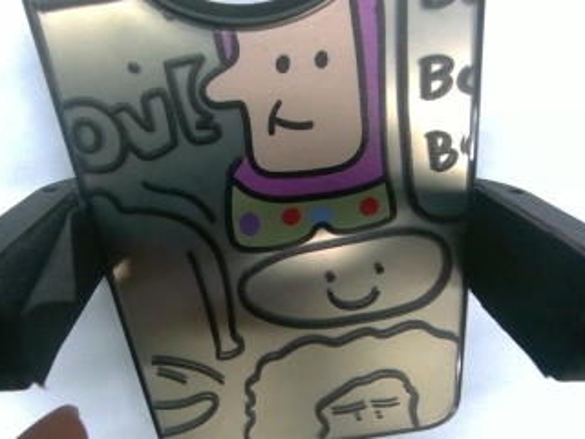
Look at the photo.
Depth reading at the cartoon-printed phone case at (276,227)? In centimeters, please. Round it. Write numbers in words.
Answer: eight centimetres
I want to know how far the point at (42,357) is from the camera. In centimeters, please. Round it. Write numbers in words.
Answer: six centimetres
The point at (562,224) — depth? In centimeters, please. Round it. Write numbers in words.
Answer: seven centimetres
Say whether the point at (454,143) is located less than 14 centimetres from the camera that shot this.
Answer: yes
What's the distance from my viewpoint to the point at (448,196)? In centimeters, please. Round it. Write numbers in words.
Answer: eight centimetres
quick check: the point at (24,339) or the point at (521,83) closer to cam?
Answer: the point at (24,339)
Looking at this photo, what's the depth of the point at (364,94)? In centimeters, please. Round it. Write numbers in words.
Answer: seven centimetres
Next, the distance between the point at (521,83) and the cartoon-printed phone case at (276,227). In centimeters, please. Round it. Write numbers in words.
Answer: nine centimetres
